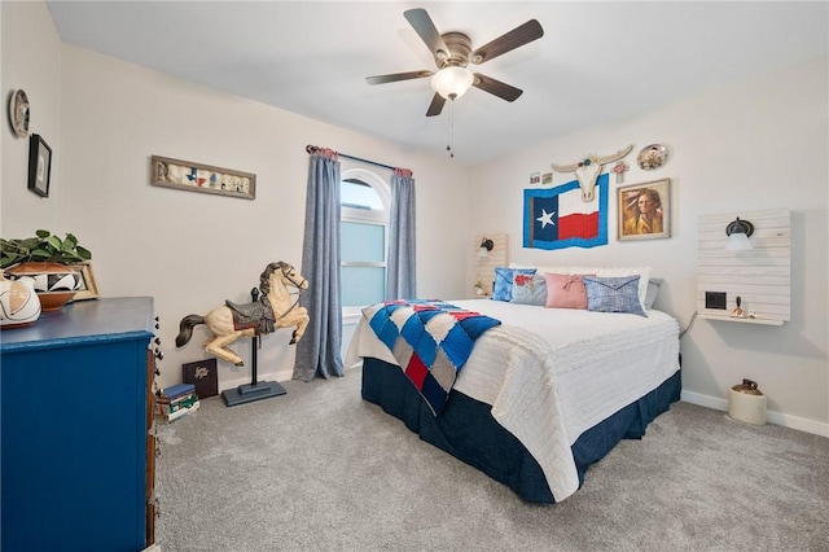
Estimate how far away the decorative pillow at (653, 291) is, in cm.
289.5
